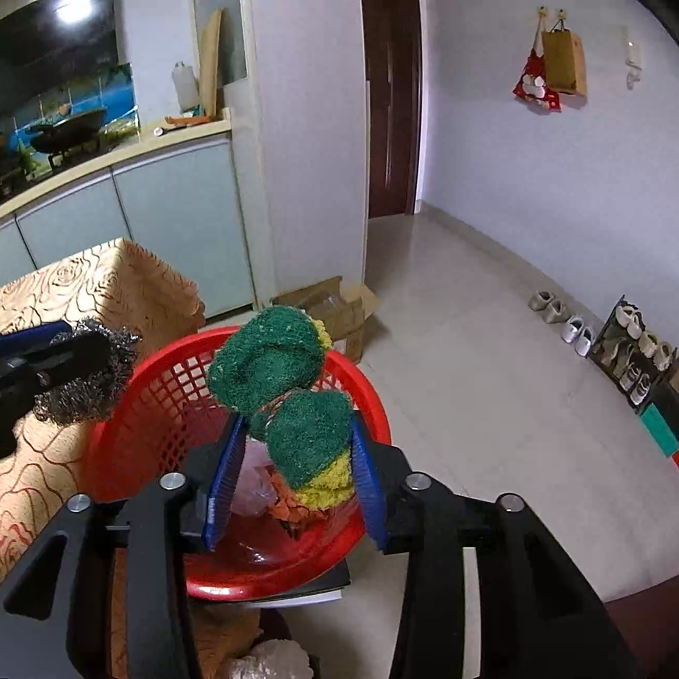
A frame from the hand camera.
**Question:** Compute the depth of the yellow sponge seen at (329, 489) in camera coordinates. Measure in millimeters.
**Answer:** That's 98 mm.

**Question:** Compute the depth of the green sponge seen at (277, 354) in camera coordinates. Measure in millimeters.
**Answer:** That's 112 mm.

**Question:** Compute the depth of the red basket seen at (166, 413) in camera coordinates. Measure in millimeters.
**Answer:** That's 264 mm.

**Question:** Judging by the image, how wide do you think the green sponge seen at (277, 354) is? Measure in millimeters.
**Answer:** That'd be about 28 mm.

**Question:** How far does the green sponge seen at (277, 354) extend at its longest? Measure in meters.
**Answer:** I make the green sponge seen at (277, 354) about 0.046 m.

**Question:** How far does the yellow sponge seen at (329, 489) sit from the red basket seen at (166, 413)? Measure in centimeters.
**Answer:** Somewhere around 20.8 cm.

